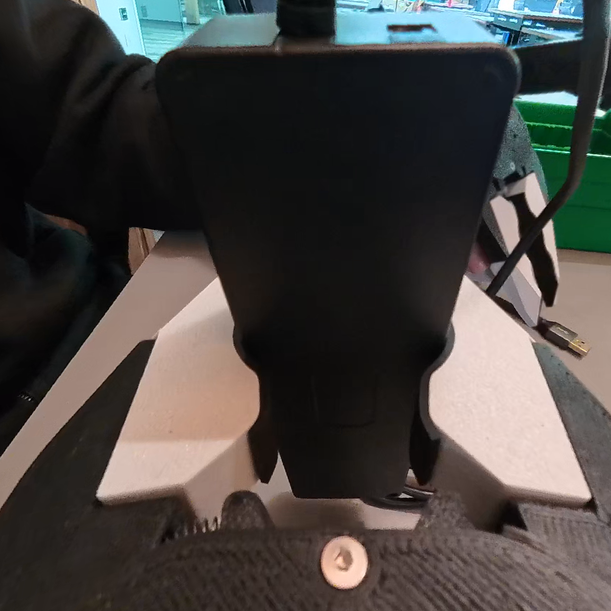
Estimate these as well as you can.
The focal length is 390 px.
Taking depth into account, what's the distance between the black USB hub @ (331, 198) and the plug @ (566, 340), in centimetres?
28.6 centimetres

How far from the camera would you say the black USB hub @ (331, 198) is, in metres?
0.063 metres

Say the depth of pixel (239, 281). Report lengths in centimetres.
7.8 centimetres

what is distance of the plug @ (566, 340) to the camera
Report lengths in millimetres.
273 millimetres

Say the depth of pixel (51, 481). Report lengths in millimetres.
68 millimetres

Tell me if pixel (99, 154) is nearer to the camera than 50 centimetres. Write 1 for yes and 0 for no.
1

